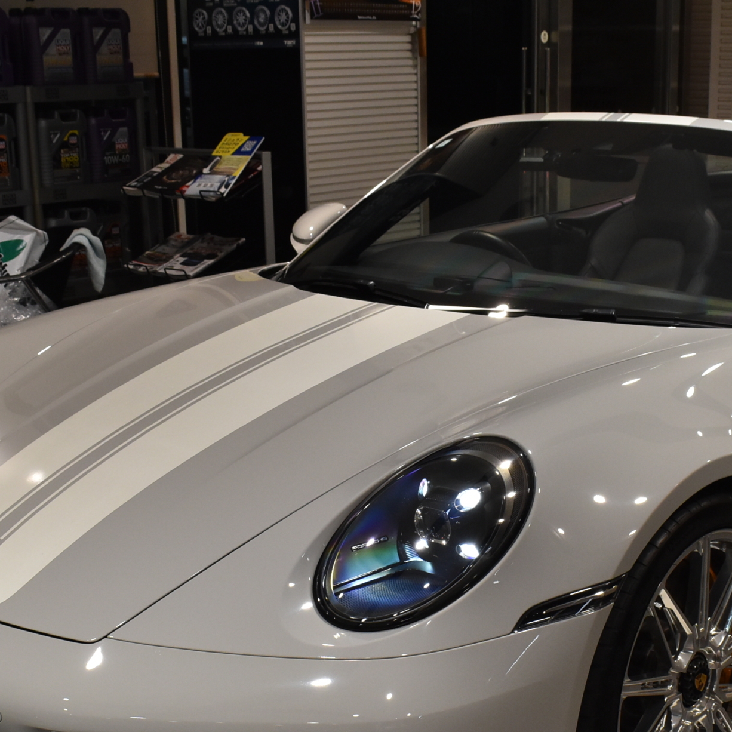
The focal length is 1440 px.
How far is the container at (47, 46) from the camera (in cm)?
582.8
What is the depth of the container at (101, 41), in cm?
600.0
